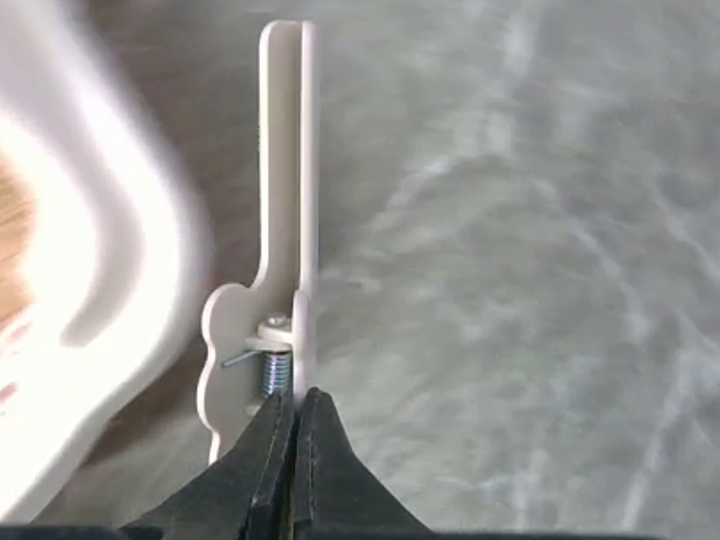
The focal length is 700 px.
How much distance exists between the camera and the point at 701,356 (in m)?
0.30

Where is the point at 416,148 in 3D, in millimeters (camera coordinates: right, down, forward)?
(27, -58, 342)

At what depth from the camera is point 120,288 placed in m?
0.23

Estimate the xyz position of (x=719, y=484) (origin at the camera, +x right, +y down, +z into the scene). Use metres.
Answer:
(0.152, 0.091, 0.297)

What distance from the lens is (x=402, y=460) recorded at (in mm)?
324

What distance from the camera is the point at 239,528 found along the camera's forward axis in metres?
0.08

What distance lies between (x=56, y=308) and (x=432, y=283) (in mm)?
170

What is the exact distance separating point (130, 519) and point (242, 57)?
24.6 cm

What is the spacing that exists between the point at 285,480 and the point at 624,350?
249mm

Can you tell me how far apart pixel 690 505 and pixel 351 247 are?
189 mm

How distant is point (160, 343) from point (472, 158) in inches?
6.85

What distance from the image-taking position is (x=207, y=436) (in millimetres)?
343

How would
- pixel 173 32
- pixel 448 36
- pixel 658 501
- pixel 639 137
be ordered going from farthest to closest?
pixel 173 32, pixel 448 36, pixel 639 137, pixel 658 501

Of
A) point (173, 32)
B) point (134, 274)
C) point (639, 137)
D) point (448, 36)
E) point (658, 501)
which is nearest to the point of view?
point (134, 274)

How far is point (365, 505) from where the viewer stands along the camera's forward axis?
84 millimetres

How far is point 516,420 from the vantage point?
1.037ft

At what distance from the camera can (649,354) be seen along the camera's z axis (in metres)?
0.31

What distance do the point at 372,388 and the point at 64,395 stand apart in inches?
5.67

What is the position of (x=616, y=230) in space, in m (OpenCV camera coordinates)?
(0.114, -0.017, 0.319)

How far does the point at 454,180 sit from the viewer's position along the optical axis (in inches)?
13.25

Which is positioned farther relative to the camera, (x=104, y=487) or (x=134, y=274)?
(x=104, y=487)

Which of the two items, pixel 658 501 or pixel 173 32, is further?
pixel 173 32

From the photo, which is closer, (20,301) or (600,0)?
(600,0)
